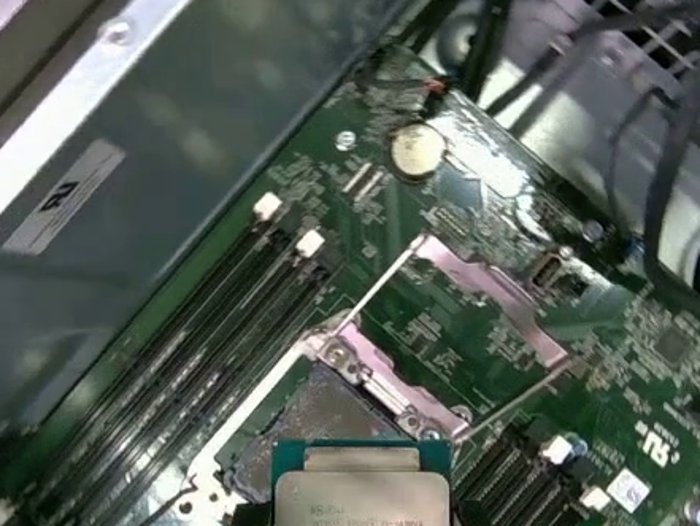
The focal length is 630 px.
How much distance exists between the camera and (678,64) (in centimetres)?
24.9

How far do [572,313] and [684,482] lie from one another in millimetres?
77

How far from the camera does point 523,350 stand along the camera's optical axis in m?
0.242

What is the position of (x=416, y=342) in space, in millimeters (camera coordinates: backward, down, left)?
(-241, 30, -25)

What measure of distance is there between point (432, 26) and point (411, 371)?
0.468ft

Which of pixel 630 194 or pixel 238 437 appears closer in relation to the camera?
pixel 238 437

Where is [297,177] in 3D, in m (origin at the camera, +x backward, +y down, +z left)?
(-0.244, -0.033, 0.020)

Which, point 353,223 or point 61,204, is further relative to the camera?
point 353,223

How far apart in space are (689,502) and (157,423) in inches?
8.01

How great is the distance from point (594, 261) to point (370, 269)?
8.6 centimetres

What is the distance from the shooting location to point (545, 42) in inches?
10.55

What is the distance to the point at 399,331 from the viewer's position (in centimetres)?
24.1

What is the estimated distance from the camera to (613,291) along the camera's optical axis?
9.64 inches

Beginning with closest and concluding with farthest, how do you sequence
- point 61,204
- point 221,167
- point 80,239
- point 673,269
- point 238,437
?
1. point 61,204
2. point 80,239
3. point 221,167
4. point 238,437
5. point 673,269

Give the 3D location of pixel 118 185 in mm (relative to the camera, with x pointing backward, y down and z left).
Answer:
(-148, -19, 55)

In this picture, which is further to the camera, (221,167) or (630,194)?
(630,194)

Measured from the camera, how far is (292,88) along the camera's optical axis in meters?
0.211

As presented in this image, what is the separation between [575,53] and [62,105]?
8.96 inches

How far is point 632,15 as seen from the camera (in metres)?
0.242

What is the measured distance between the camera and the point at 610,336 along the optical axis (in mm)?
243

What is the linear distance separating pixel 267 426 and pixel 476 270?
99mm

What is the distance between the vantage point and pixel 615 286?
24.5 centimetres

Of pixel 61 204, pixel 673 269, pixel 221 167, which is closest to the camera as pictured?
pixel 61 204
